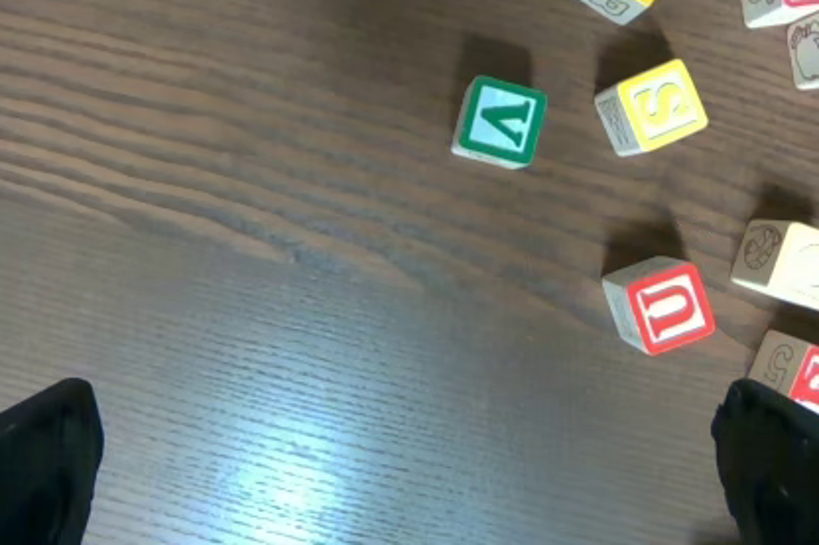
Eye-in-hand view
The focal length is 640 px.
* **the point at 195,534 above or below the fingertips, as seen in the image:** below
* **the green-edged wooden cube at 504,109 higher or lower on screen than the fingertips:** higher
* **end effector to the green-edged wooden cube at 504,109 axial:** 17.5 cm
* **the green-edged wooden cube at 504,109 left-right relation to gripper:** right
